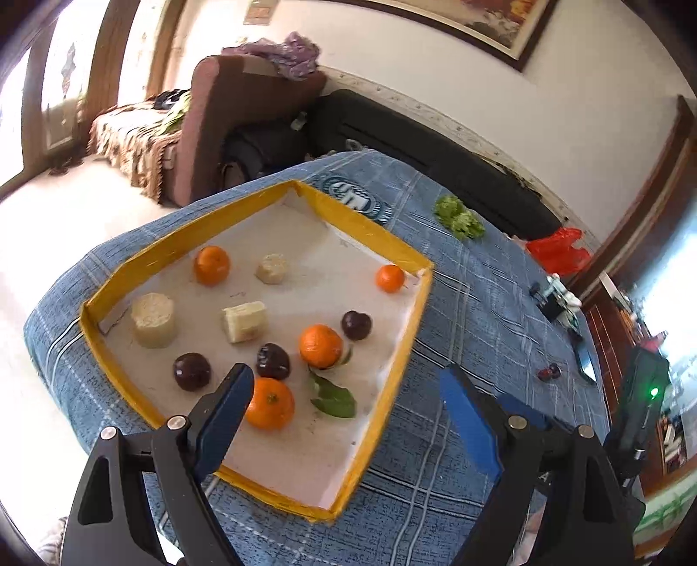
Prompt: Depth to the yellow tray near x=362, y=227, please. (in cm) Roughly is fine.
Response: 35 centimetres

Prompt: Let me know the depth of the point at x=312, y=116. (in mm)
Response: 1424 millimetres

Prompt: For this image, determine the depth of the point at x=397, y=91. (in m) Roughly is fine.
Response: 1.38 metres

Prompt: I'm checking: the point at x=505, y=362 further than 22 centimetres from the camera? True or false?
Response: True

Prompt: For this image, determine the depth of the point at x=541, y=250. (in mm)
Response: 1086 millimetres

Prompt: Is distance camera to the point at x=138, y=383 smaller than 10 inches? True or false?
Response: True

